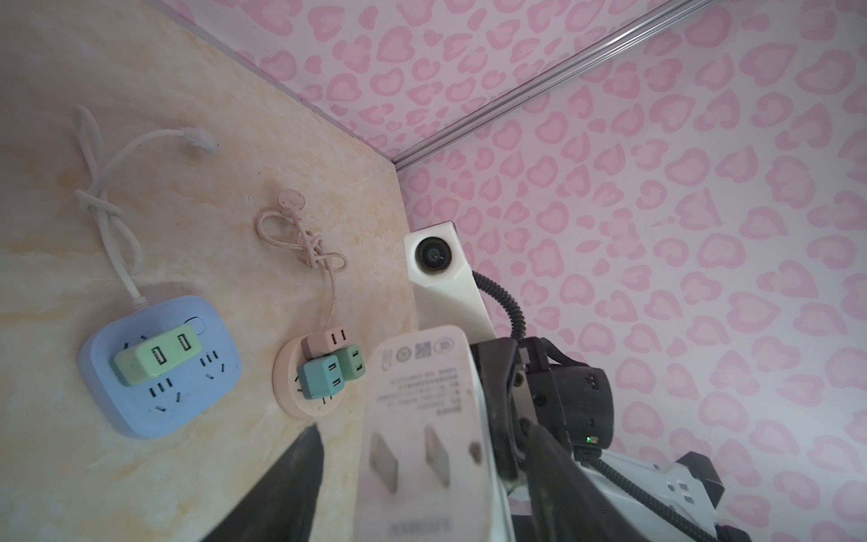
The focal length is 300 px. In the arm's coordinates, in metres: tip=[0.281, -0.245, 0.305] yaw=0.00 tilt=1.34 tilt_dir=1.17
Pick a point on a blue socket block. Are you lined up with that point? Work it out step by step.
Blue socket block: at (320, 375)
Spot straight below the gripper: (61, 487)
Error right in the image ≈ 0.153 m
Error up in the image ≈ 0.107 m
Image right, in the arm's axes = (cos(yaw), sin(yaw)) = (cos(0.00), sin(0.00)) = (1.000, 0.000)
Image up, in the arm's axes = (-sin(yaw), cos(yaw)) = (0.000, 1.000)
Move = error right × image right + error up × image up = 0.153 × (1.000, 0.000) + 0.107 × (0.000, 1.000) = (0.153, 0.107) m
New position = tip + move = (0.281, -0.245) + (0.153, 0.107) = (0.434, -0.138) m
Distance to move = √(0.153² + 0.107²) = 0.187 m
Lined up (within 0.02 m)? 0.187 ≥ 0.02, so no
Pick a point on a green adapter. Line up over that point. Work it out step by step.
Green adapter: at (142, 362)
Spot straight below the gripper: (61, 487)
Error right in the image ≈ -0.013 m (as if seen from straight overhead; perspective puts the point's pixel right of the landing spot)
Error up in the image ≈ 0.066 m
Image right, in the arm's axes = (cos(yaw), sin(yaw)) = (cos(0.00), sin(0.00)) = (1.000, 0.000)
Image up, in the arm's axes = (-sin(yaw), cos(yaw)) = (0.000, 1.000)
Move = error right × image right + error up × image up = -0.013 × (1.000, 0.000) + 0.066 × (0.000, 1.000) = (-0.013, 0.066) m
New position = tip + move = (0.281, -0.245) + (-0.013, 0.066) = (0.268, -0.179) m
Distance to move = √((-0.013)² + 0.066²) = 0.067 m
Already lined up (within 0.02 m)? 0.067 ≥ 0.02, so no
